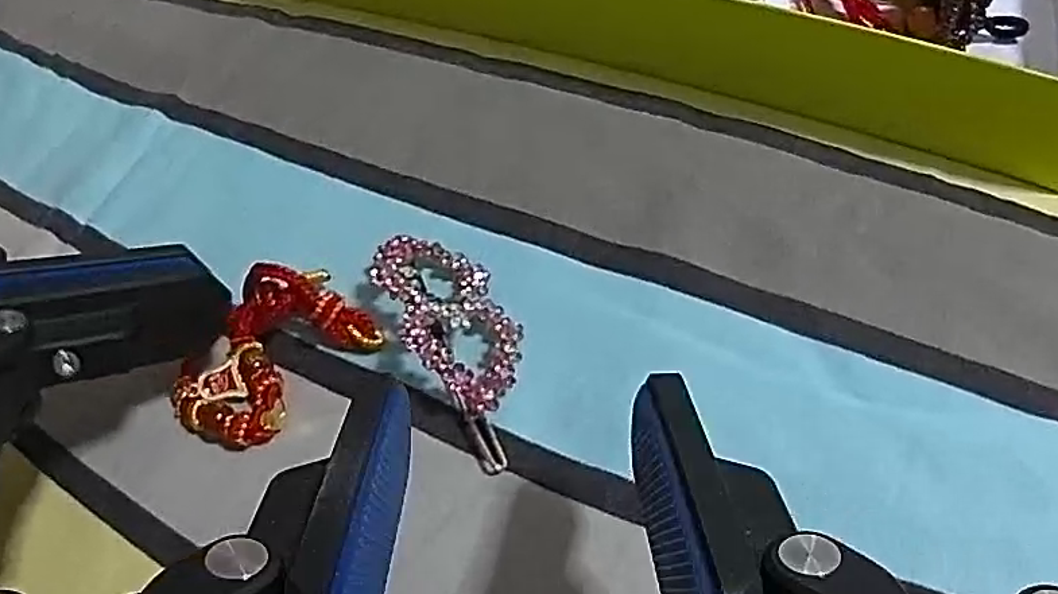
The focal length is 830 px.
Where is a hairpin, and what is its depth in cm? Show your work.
Position in the image: (450, 326)
Endpoints: (425, 368), (503, 308)
Span in the image = sqrt((503 - 425)^2 + (368 - 308)^2) = 98 px
Real span: about 2.1 cm
Depth = focal length * real span / span in the image = 830 * 2.1 / 98 = 17.8 cm
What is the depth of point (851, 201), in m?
0.19
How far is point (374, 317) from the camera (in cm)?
18.1
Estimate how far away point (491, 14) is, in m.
0.24
